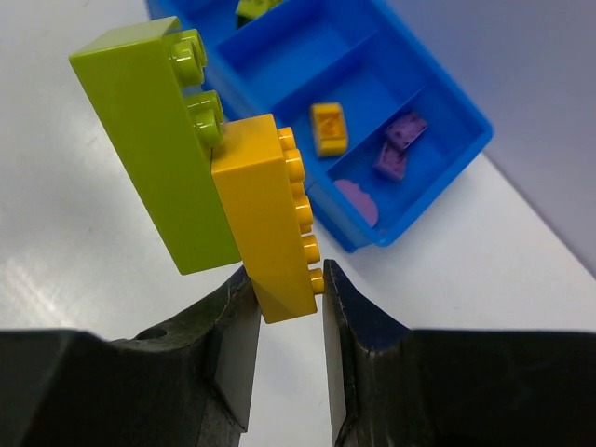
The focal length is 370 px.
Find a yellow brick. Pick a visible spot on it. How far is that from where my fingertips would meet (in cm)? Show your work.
Where the fingertips would meet: at (292, 267), depth ≈ 14.9 cm
Yellow brick: at (253, 172), depth ≈ 9.5 cm
Ahead = object depth − fingertip depth = 9.5 − 14.9 = -5.4 cm
Right of the fingertips ≈ -0.8 cm
Down from the fingertips ≈ -3.1 cm
Straight-line distance = √(ahead² + right² + down²) = √((-5.4)² + (-0.8)² + (-3.1)²) = 6.3 cm
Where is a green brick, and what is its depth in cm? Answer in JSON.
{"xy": [133, 72], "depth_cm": 7.7}
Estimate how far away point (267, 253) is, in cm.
11.3
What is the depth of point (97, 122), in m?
0.374
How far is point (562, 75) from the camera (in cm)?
36.1
